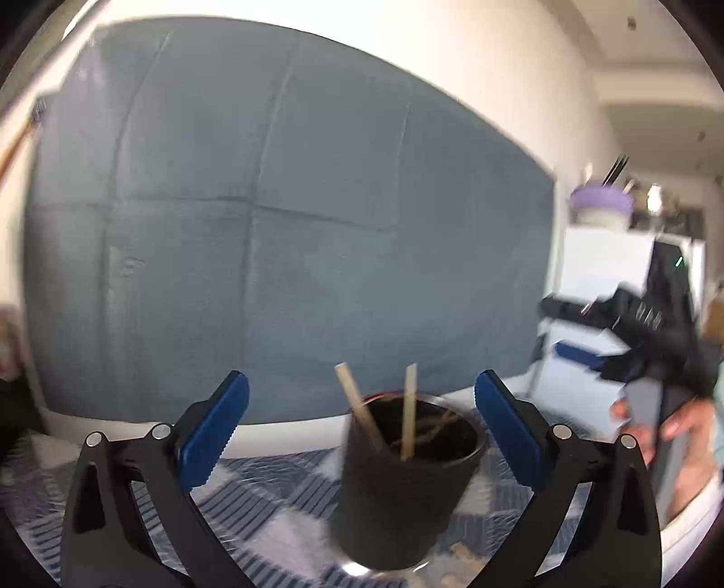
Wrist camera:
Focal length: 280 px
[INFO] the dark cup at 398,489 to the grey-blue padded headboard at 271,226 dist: 30.9cm
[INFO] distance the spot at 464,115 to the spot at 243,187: 44.3cm
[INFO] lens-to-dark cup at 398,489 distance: 14.0cm
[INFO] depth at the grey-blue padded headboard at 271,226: 32.9cm
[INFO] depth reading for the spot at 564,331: 70.9cm
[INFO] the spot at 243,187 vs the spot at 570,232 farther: The spot at 570,232
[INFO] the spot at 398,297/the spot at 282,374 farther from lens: The spot at 398,297
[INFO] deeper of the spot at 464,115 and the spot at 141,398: The spot at 464,115
